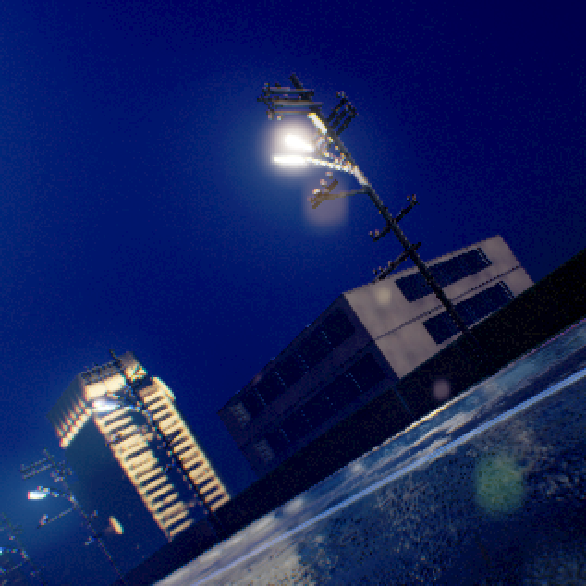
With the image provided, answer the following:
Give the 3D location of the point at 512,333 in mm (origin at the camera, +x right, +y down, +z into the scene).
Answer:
(5682, 1070, 14375)

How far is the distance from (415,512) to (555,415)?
1.44 meters

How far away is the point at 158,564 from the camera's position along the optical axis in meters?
32.0

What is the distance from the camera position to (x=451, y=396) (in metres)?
16.2

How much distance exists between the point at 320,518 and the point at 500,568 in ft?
23.3

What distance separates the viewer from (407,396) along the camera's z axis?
1735 cm

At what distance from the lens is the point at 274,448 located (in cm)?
4084

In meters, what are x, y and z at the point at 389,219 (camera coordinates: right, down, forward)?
(2.68, -1.93, 15.86)

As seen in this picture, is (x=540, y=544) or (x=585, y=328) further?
(x=585, y=328)

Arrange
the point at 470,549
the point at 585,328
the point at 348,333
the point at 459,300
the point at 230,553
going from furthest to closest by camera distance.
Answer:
the point at 459,300, the point at 348,333, the point at 230,553, the point at 585,328, the point at 470,549

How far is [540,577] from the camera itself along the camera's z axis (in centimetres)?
200

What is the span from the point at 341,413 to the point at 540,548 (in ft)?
108

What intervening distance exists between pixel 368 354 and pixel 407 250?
55.9 ft

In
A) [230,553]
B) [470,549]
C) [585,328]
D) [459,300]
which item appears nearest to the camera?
[470,549]

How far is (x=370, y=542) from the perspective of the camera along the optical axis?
473 cm

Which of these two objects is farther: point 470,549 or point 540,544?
point 470,549

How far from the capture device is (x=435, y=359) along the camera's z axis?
16.3 metres

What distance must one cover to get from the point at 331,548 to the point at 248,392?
35.0 meters

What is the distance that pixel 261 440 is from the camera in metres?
41.5

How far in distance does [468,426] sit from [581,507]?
569 centimetres

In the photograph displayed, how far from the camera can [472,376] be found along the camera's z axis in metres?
15.5

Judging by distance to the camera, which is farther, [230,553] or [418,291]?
[418,291]

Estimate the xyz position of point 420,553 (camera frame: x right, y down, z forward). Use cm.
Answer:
(78, 159, 341)
